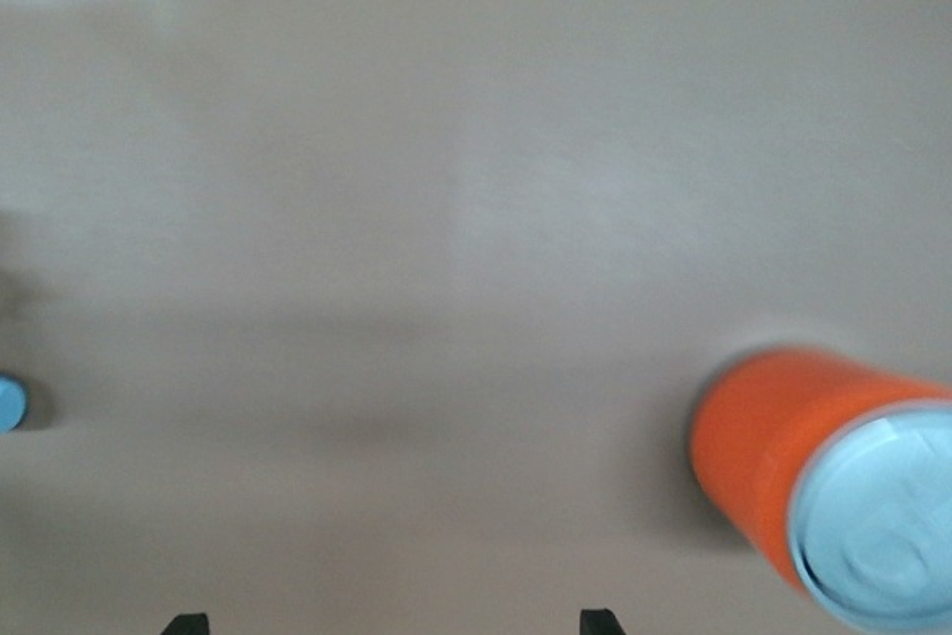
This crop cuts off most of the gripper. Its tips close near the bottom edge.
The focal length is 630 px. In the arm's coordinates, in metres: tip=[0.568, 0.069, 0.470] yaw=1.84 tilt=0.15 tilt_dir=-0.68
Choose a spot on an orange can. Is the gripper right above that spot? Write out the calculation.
Orange can: pixel (820, 449)
Where the gripper would land: (481, 354)
Error right in the image ~ 0.241 m
Error up in the image ~ -0.037 m
Image right, in the arm's axes = (cos(yaw), sin(yaw)) = (cos(1.84), sin(1.84)) = (-0.266, 0.964)
Image up, in the arm's axes = (-sin(yaw), cos(yaw)) = (-0.964, -0.266)
Move = error right * image right + error up * image up = 0.241 * (-0.266, 0.964) + (-0.037) * (-0.964, -0.266) = (-0.028, 0.242) m
Goal = tip + move = (0.568, 0.069) + (-0.028, 0.242) = (0.540, 0.311) m
Distance to move = sqrt((-0.028)**2 + 0.242**2) = 0.244 m
Lined up (within 0.02 m)? 0.244 >= 0.02, so no
